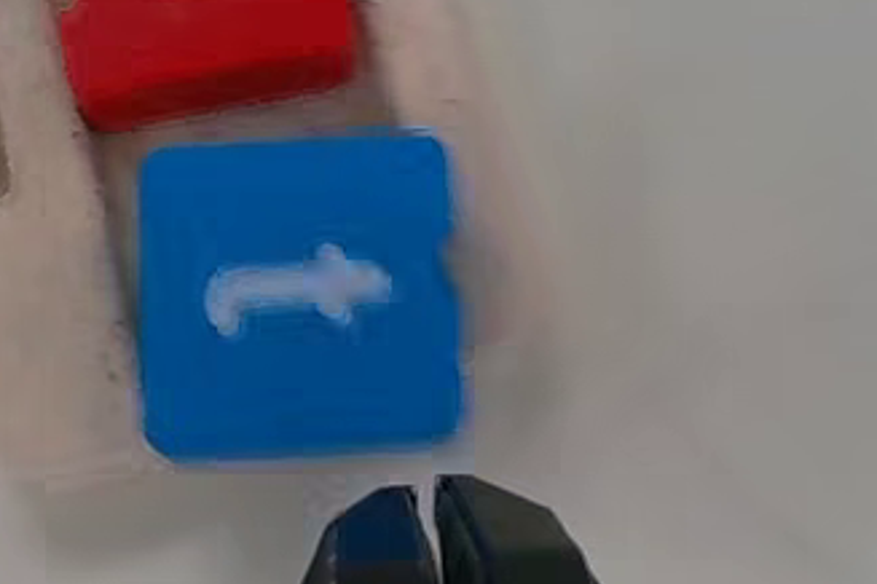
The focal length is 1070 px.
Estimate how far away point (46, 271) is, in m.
0.116
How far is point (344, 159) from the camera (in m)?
0.107
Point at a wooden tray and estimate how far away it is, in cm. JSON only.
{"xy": [28, 191], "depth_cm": 11.7}
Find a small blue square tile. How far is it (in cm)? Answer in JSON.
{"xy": [296, 290], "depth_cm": 10.5}
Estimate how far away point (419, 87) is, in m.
0.122
